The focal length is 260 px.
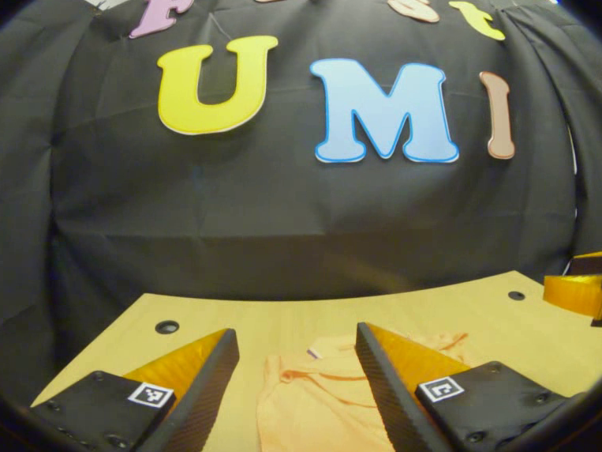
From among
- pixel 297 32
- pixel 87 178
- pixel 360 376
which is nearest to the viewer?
pixel 360 376

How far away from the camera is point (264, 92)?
1.617ft

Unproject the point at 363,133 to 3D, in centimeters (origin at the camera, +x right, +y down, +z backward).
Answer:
(14.4, -23.8, -52.7)

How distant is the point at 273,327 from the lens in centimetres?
51.1

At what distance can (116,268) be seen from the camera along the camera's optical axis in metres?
0.616

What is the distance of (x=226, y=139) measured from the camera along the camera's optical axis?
52.8cm

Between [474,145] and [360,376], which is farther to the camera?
[474,145]

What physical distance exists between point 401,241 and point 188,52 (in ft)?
2.575

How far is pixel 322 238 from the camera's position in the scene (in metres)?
0.595

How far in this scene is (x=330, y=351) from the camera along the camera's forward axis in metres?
0.419

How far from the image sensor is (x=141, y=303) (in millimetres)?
565

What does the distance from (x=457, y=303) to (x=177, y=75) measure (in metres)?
0.966

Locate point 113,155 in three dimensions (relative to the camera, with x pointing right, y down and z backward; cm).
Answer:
(-51.3, -21.4, -52.3)

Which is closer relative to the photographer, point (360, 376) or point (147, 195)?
point (360, 376)

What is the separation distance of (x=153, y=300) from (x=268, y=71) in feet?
2.434

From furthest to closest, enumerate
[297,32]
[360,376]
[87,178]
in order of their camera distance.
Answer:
1. [87,178]
2. [297,32]
3. [360,376]

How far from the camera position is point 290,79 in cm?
48.9

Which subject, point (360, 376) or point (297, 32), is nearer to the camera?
point (360, 376)

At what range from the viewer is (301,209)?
57.6 centimetres

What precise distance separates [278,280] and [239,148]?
376mm

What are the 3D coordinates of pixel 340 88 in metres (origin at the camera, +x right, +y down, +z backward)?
(0.093, -0.354, -0.494)

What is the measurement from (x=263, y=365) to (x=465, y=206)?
2.111 ft
